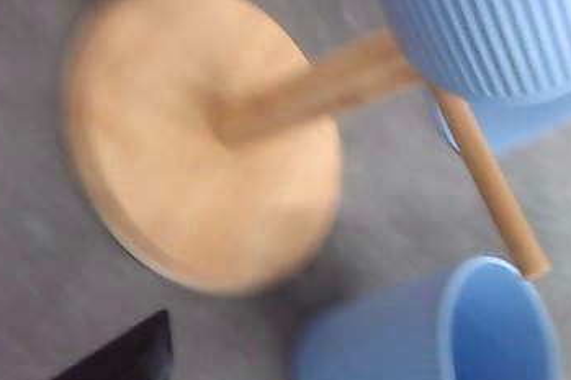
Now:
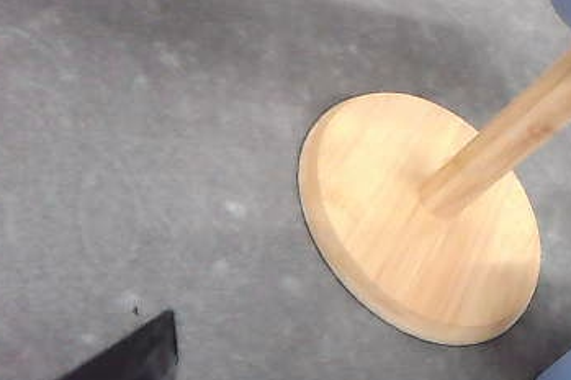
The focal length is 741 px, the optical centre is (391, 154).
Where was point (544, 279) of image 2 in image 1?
[334, 209]
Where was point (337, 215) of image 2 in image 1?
[106, 144]
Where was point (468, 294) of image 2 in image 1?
[248, 237]
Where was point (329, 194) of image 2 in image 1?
[99, 116]
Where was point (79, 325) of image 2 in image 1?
out of view
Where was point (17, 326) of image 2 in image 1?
out of view
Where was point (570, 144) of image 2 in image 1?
hidden
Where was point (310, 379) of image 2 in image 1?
[46, 337]
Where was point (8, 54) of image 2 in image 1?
out of view
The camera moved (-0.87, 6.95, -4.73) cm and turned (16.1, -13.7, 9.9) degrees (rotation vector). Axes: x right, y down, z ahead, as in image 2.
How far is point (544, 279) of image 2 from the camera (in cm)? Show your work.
Same point in image 1: (334, 209)
Lens distortion: small
Corrected for the turn = (334, 209) rotated by (-16.1, 13.7, -9.9) degrees = (545, 425)
Shift in y = 425 - 279 = 146 px
Pixels from centre = 425 - 154 = 271 px
Depth = (focal length · move down - pixels from centre · move ahead) / shift = (741 · 6.95 - 271 · (-4.73)) / 146 = (5149.95 - (-1281.83)) / 146 = 6431.78 / 146 = 44.1 cm
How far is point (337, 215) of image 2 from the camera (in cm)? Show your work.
Same point in image 1: (106, 144)
Lens distortion: small
Corrected for the turn = (106, 144) rotated by (-16.1, 13.7, -9.9) degrees = (308, 385)
Shift in y = 385 - 215 = 170 px
Pixels from centre = 385 - 154 = 231 px
Depth = (focal length · move down - pixels from centre · move ahead) / shift = (741 · 6.95 - 231 · (-4.73)) / 170 = (5149.95 - (-1092.63)) / 170 = 6242.58 / 170 = 36.7 cm
